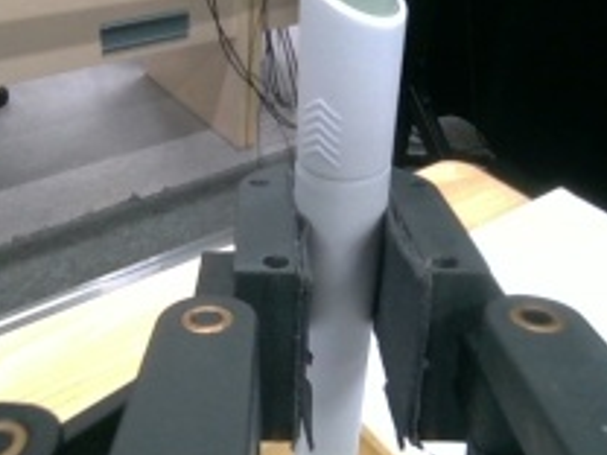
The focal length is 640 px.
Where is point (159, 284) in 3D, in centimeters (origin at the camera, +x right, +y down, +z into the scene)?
(-9.7, 3.7, 42.0)

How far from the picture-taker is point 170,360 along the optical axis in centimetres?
6.3

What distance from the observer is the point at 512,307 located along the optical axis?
7.4 cm

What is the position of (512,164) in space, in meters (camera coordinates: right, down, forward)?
(0.476, -0.146, 1.477)

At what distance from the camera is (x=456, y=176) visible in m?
0.557

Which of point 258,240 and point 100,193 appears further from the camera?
point 100,193

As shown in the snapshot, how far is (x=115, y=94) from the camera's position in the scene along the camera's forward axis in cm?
191.0

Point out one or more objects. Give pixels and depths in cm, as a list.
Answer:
- white marker (345,170): 8.8 cm

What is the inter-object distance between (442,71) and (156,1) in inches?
27.04

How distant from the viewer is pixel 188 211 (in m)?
1.477

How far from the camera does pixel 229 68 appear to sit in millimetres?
1594

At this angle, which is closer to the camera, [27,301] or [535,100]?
[27,301]

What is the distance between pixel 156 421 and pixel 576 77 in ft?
4.406

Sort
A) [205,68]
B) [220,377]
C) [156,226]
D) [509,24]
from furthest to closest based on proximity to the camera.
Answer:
[205,68]
[156,226]
[509,24]
[220,377]

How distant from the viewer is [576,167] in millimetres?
1326

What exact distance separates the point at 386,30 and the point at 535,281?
37.9 cm

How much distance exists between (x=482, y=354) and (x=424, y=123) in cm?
143.7

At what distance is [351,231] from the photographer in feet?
0.305
